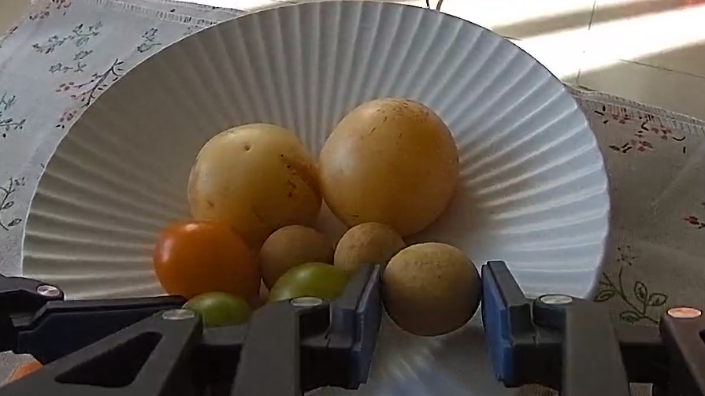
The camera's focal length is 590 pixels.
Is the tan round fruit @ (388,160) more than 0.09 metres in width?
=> No
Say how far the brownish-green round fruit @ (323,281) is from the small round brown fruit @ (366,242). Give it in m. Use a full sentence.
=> The brownish-green round fruit @ (323,281) and the small round brown fruit @ (366,242) sit about 0.022 metres from each other.
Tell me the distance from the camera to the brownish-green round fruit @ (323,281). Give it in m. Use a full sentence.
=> The depth at the brownish-green round fruit @ (323,281) is 0.162 metres.
